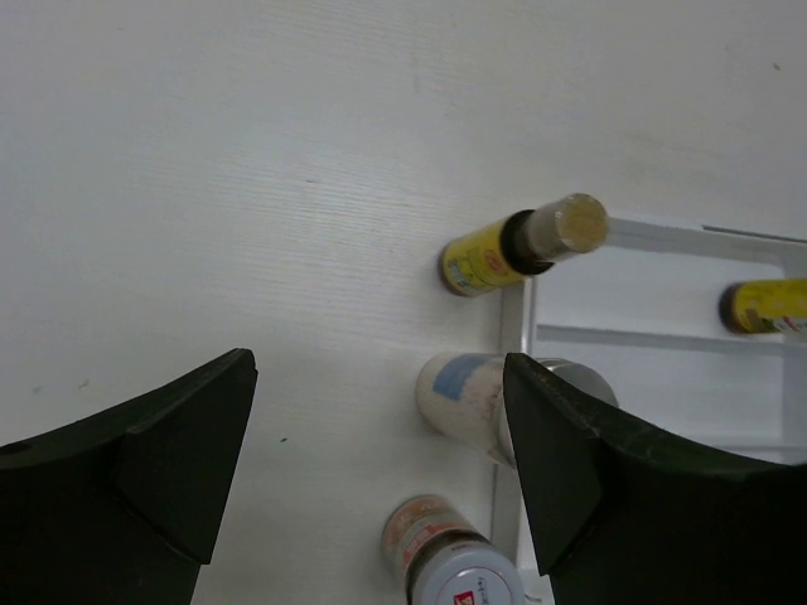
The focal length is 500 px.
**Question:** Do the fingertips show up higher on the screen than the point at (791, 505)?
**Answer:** Yes.

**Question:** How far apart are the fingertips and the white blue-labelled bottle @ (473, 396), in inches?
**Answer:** 4.6 in.

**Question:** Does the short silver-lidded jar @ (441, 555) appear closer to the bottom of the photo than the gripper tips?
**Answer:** Yes.

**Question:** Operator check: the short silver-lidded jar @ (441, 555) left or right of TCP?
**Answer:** Right.

